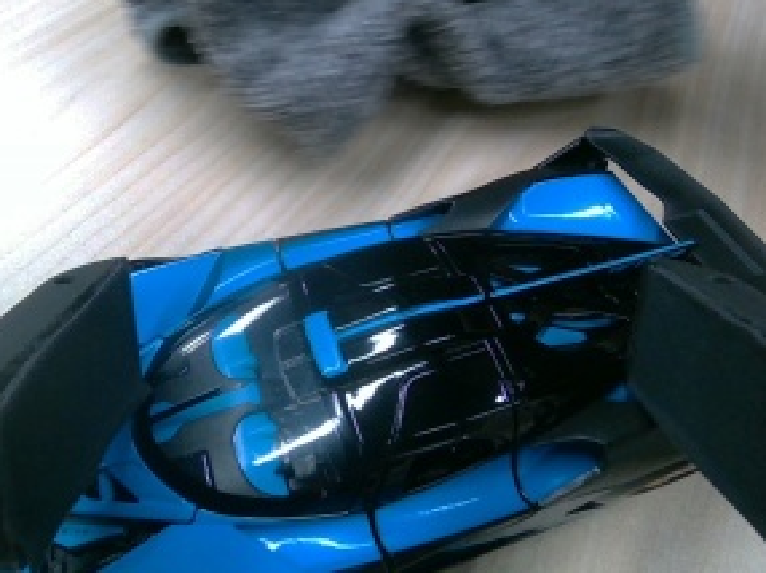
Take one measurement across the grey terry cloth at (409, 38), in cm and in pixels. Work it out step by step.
True size: about 16.3 cm
Edges: (145, 38), (695, 38)
Size in the image = 695 - 145 = 550 px
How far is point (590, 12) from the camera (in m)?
0.165
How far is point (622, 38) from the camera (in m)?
0.167
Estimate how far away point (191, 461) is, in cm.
9.0
